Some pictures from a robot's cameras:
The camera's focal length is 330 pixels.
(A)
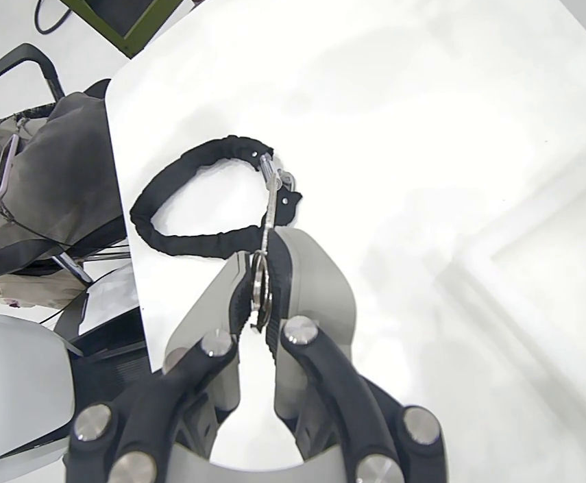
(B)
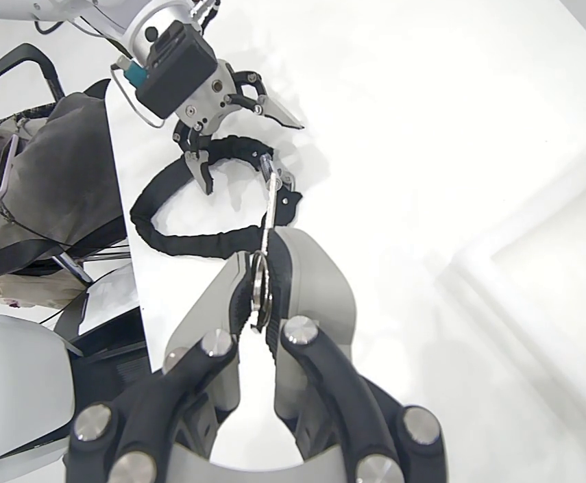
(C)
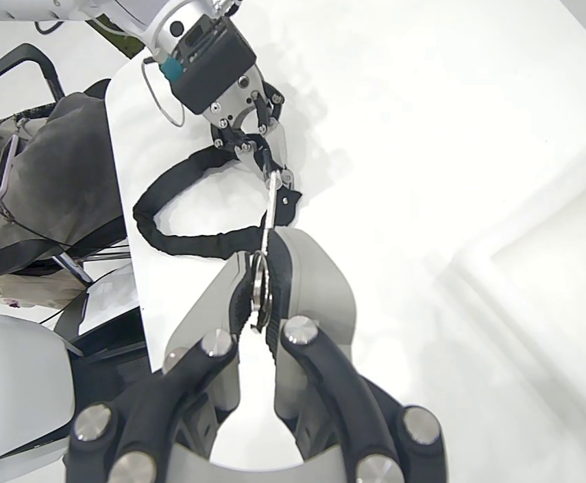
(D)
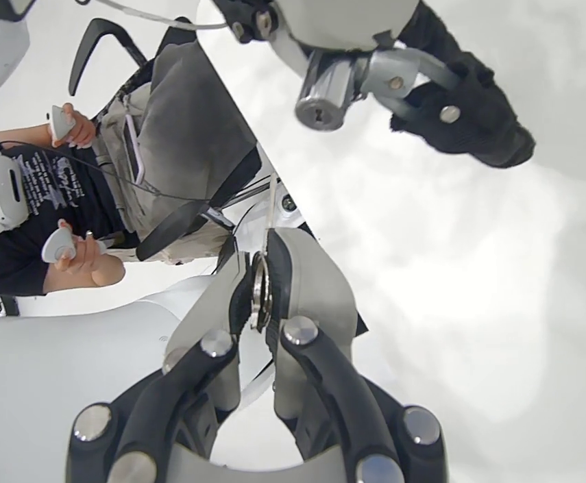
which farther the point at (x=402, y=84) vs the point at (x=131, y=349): The point at (x=131, y=349).
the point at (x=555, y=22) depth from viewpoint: 282 mm.
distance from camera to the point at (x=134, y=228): 887 mm.
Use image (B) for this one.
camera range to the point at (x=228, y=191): 435 mm.
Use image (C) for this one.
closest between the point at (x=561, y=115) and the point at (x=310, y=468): The point at (x=310, y=468).
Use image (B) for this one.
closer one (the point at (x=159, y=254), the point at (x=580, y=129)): The point at (x=580, y=129).
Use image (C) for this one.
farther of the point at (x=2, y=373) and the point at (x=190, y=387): The point at (x=2, y=373).
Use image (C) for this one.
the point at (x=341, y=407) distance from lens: 69 mm.
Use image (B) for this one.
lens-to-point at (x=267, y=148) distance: 404 mm.
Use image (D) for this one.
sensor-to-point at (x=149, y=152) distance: 674 mm.
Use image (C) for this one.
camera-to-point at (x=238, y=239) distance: 393 mm.
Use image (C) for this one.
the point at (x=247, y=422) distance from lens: 359 mm.
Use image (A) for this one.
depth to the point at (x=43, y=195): 618 mm.
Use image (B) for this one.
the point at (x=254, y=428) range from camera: 355 mm.
